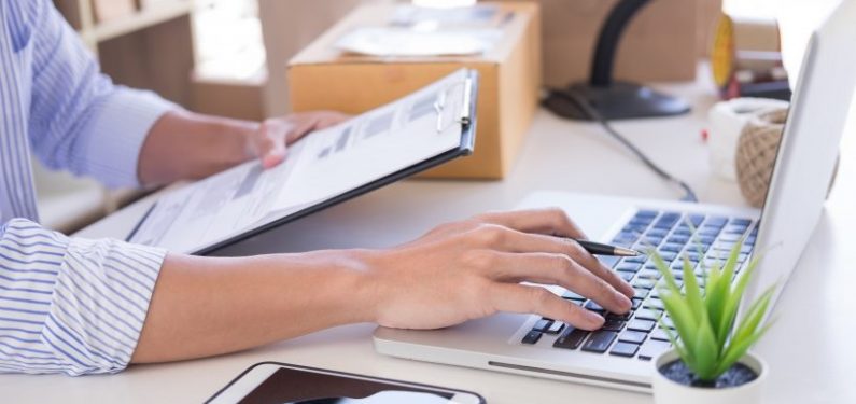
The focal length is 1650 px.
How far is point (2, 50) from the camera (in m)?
1.294
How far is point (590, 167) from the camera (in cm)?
145.8
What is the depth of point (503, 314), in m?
1.081
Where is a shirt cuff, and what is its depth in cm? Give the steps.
Pixel: (101, 304)
Opposite edges: (73, 375), (125, 242)
Span in pixels = sqrt((125 - 73)**2 + (375 - 242)**2) = 143 px
Actual span ~ 9.2 cm
Depth = focal length * actual span / span in pixels = 1650 * 9.2 / 143 = 106.2 cm
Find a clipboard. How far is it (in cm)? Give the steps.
Pixel: (387, 179)
Opposite edges: (128, 240), (474, 114)
Span in pixels = sqrt((474 - 128)**2 + (240 - 114)**2) = 368 px
Actual span ~ 25.9 cm
Depth = focal length * actual span / span in pixels = 1650 * 25.9 / 368 = 116.1 cm
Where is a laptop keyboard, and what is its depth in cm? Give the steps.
Pixel: (646, 279)
Opposite edges: (558, 348), (726, 217)
Span in pixels = sqrt((726 - 558)**2 + (348 - 217)**2) = 213 px
Actual span ~ 14.7 cm
Depth = focal length * actual span / span in pixels = 1650 * 14.7 / 213 = 113.9 cm
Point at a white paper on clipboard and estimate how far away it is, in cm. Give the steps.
Pixel: (312, 169)
Opposite edges: (131, 240), (467, 101)
Span in pixels = sqrt((467 - 131)**2 + (240 - 101)**2) = 364 px
Actual span ~ 27.3 cm
Depth = focal length * actual span / span in pixels = 1650 * 27.3 / 364 = 123.8 cm
